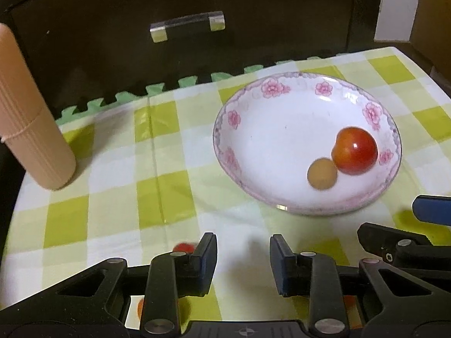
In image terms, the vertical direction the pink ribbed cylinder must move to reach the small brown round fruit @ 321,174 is down.
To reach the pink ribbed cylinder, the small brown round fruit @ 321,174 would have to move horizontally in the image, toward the left.
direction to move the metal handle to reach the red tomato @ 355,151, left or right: right
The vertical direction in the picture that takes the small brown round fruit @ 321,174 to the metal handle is up.
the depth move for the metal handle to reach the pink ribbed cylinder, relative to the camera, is closer
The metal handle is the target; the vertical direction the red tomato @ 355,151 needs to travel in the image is up.
